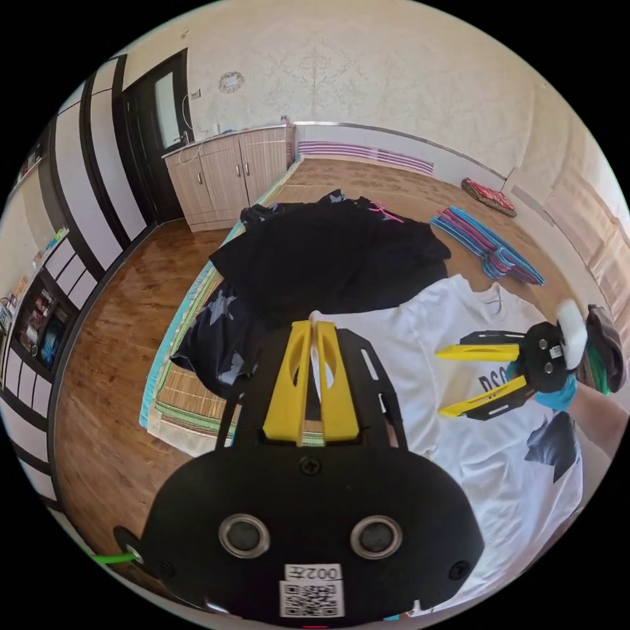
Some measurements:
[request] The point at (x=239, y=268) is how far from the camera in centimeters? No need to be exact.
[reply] 39 centimeters
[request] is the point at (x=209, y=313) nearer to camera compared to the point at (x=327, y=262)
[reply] yes
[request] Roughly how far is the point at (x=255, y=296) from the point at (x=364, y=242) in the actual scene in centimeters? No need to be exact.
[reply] 29 centimeters
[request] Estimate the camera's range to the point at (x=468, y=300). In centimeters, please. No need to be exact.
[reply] 35 centimeters
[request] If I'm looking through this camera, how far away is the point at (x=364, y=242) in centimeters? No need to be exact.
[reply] 43 centimeters
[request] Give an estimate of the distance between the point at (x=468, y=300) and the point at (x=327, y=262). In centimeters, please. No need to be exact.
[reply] 34 centimeters
